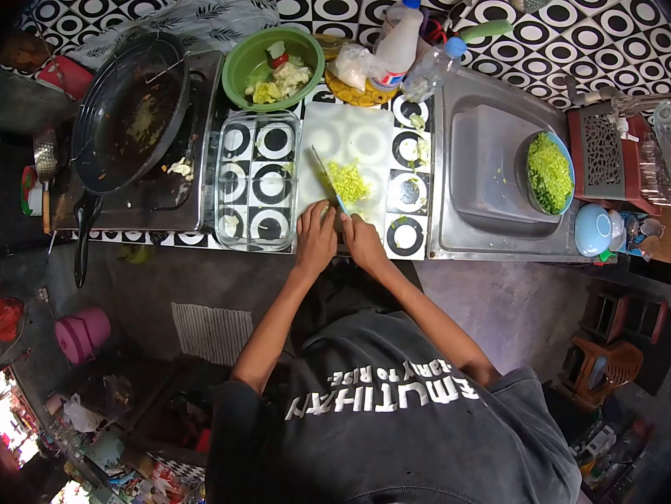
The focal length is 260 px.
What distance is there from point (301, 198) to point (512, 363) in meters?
2.088

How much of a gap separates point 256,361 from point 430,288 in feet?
4.115

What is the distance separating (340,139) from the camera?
523 millimetres

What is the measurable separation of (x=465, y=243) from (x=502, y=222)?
0.210 meters

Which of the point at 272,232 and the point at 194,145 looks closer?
the point at 194,145

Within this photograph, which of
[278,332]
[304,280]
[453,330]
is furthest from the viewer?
[304,280]

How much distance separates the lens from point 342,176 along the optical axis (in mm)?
531

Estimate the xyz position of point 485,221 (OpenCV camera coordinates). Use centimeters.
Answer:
(43.0, -8.5, 64.9)

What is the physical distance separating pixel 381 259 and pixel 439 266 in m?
1.094

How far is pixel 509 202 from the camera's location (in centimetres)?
53.3

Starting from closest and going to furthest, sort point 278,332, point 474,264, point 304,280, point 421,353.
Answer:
1. point 421,353
2. point 278,332
3. point 304,280
4. point 474,264

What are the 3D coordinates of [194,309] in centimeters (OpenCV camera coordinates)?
(-86.0, 35.5, 137.9)

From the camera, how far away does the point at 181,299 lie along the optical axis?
135.9cm

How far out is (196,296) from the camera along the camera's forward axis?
53.48 inches

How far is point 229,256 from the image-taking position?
4.402 feet

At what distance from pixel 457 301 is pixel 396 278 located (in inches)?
49.73

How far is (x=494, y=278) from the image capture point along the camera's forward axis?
145.6 cm

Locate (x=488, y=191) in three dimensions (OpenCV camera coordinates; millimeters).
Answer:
(360, -142, 521)

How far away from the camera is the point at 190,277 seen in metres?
1.329

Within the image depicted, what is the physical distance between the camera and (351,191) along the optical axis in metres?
0.533

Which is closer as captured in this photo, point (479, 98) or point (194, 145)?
point (194, 145)

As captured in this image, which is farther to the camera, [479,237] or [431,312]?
[479,237]

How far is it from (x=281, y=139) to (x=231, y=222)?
21.2 centimetres
